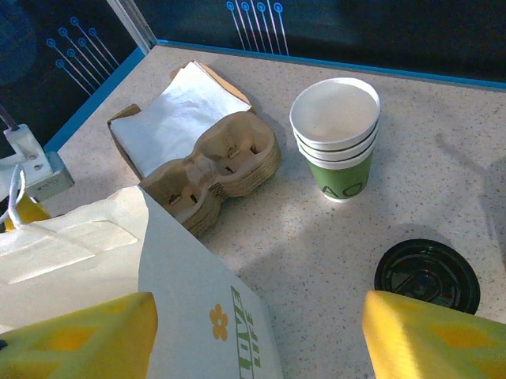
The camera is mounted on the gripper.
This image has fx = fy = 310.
Still short of the black lid near <424, 270> after the jaws advance 0.4 meters straight ahead? Reply YES or NO.
NO
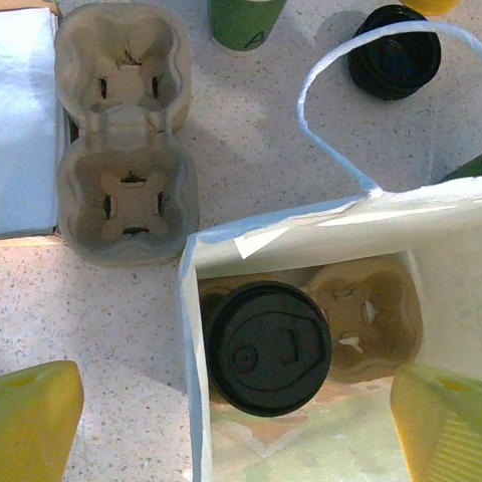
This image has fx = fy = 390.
Still short of the cup near <242, 24> after the jaws advance 0.1 meters straight ahead? Reply YES or NO.
YES
